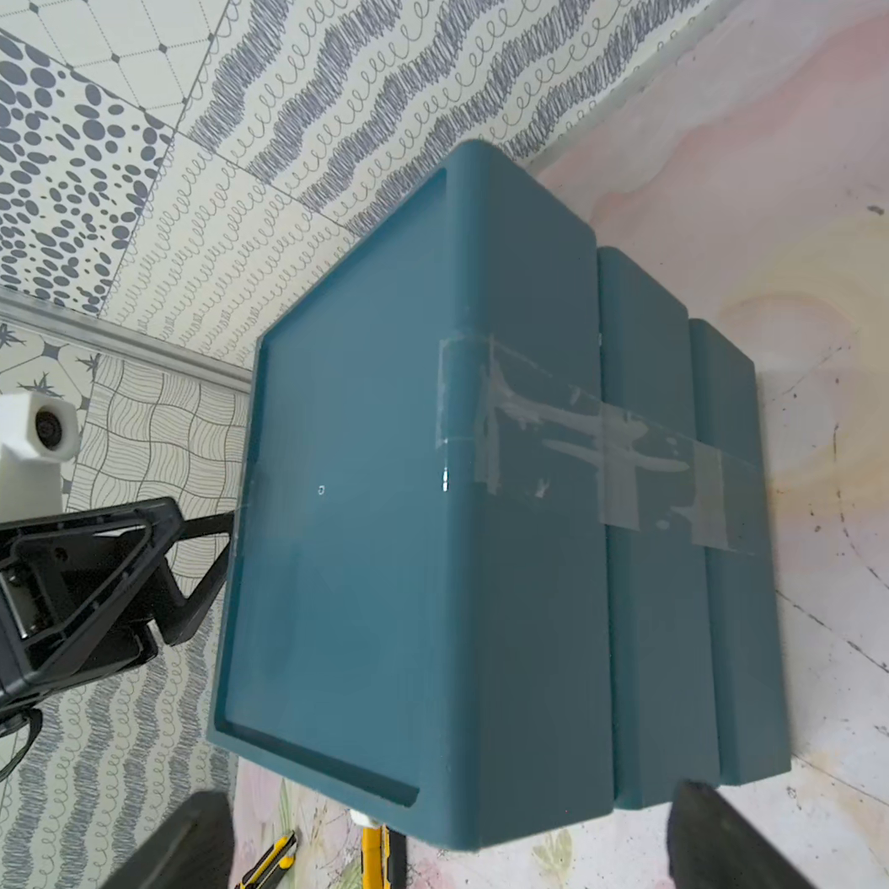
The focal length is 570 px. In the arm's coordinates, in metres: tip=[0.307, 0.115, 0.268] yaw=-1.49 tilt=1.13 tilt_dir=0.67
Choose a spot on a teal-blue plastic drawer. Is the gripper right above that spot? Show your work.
Teal-blue plastic drawer: pixel (414, 679)
Spot straight below the gripper: (887, 779)
Gap right in the picture ~ -0.054 m
Gap up in the picture ~ 0.027 m
Picture right, in the arm's axes = (cos(yaw), sin(yaw)) = (cos(-1.49), sin(-1.49)) = (0.081, -0.997)
Picture up, in the arm's axes = (-sin(yaw), cos(yaw)) = (0.997, 0.081)
Move = gap right * picture right + gap up * picture up = -0.054 * (0.081, -0.997) + 0.027 * (0.997, 0.081) = (0.023, 0.056) m
Target = tip + move = (0.307, 0.115) + (0.023, 0.056) = (0.330, 0.171) m
Length of the move = sqrt(0.023**2 + 0.056**2) = 0.061 m
Lined up (within 0.02 m)? 0.061 >= 0.02, so no
